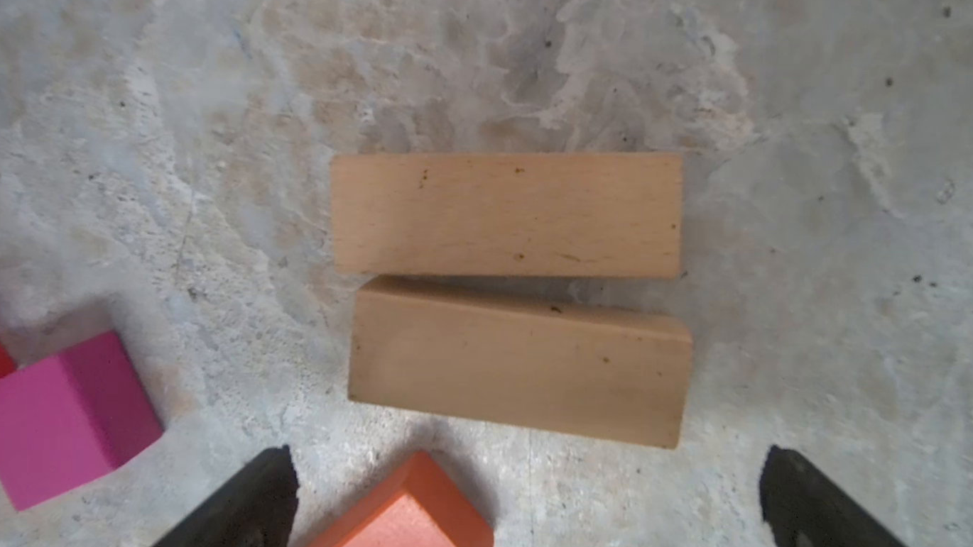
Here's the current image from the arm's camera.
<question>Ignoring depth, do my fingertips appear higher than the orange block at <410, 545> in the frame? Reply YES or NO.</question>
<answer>YES.</answer>
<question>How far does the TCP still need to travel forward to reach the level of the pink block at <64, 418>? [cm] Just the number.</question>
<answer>2</answer>
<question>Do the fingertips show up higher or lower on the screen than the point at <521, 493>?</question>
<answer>Higher.</answer>
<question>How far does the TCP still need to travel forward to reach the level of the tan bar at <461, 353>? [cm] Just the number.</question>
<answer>2</answer>
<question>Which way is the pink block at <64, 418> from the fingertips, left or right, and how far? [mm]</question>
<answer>left: 107</answer>
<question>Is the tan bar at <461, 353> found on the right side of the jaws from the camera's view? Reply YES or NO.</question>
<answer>NO.</answer>
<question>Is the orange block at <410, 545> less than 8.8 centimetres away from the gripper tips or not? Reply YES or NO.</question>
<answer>YES.</answer>
